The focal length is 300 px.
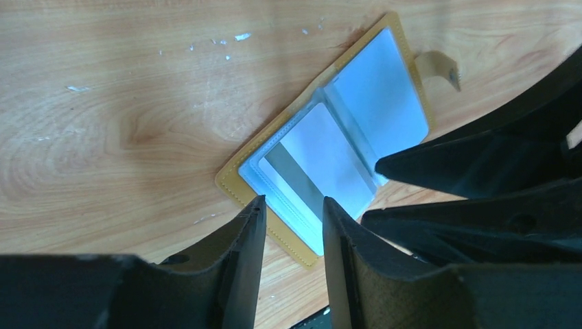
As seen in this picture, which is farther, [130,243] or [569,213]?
[130,243]

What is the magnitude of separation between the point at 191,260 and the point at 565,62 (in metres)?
0.165

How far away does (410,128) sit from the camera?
0.750 ft

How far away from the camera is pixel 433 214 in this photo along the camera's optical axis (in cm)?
13.7

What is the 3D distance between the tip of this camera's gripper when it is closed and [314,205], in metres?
0.054

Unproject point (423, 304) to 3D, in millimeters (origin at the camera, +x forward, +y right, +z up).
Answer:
(43, 18, -20)

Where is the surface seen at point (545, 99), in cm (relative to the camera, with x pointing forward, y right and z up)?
(12.4, 10.6, 2.9)

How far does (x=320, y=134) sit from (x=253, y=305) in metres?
0.111

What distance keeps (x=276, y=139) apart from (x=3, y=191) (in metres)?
0.125

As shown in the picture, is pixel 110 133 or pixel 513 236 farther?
pixel 110 133

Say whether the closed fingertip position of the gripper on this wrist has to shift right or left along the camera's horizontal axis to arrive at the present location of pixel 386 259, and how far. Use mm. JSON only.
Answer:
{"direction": "right", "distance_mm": 24}

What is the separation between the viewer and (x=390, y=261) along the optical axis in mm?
73

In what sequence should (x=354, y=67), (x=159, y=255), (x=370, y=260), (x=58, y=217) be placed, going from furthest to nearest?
(x=354, y=67) > (x=159, y=255) > (x=58, y=217) > (x=370, y=260)

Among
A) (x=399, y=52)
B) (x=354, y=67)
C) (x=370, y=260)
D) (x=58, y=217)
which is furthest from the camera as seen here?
(x=399, y=52)

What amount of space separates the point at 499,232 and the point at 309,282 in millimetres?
149

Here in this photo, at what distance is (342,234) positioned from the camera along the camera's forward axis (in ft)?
0.315

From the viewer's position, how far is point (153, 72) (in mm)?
138

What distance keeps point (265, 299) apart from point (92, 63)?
0.176 meters

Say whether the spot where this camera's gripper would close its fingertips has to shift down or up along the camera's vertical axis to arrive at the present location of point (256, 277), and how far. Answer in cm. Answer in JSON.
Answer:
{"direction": "down", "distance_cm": 2.7}

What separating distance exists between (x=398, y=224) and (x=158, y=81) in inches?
5.38

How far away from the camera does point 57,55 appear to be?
119 millimetres

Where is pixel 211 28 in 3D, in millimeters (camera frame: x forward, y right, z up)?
(145, -42, 68)

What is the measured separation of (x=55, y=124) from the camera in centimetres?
12.5

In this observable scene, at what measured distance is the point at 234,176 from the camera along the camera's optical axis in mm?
172

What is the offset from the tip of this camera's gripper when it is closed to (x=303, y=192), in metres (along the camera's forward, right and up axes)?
(0.045, 0.006, 0.001)

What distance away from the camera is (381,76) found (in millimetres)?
198

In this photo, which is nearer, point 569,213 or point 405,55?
point 569,213
